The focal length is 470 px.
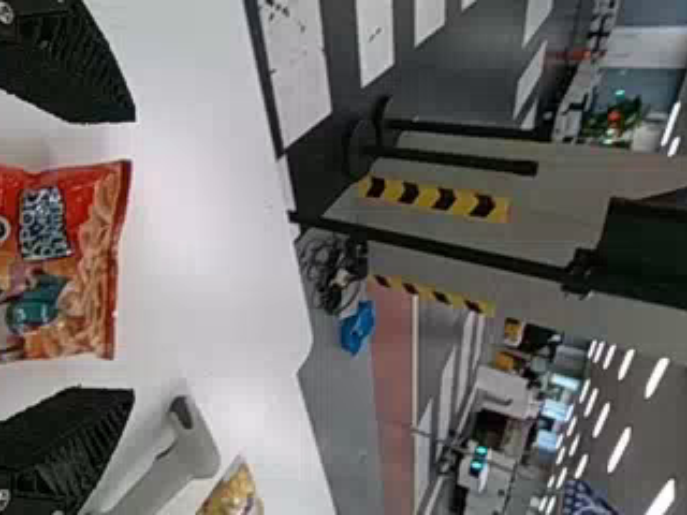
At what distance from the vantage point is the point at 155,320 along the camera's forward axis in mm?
482

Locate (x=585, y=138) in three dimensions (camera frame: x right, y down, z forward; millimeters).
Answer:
(4770, -2374, 9585)

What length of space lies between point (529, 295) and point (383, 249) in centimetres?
80.7

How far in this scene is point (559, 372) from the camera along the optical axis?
12934mm

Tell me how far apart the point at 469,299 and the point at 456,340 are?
4.096 m

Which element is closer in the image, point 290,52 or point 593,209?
point 290,52

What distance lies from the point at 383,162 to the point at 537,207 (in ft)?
2.831

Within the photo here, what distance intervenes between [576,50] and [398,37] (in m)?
10.925

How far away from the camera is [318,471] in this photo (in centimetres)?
108.6

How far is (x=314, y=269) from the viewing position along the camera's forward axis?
2362 millimetres

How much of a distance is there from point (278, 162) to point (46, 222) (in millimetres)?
1643

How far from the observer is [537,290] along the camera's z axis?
7.976 feet

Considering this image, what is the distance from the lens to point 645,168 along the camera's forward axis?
8.017 feet

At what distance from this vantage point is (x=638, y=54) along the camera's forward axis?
509.70 inches

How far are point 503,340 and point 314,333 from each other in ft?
30.152

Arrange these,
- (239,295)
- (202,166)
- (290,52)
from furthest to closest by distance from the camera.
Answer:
(290,52) → (239,295) → (202,166)

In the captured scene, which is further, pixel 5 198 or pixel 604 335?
pixel 604 335

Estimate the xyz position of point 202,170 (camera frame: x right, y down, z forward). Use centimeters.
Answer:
(-15.3, -9.5, 49.4)

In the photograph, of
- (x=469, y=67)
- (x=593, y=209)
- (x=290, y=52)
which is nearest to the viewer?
(x=290, y=52)

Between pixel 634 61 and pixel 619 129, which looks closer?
pixel 619 129

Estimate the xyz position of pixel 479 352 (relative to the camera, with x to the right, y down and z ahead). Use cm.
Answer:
(250.5, 177.6, 886.0)

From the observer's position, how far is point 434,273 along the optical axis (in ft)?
8.762

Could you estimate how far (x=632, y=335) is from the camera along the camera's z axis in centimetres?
233.8
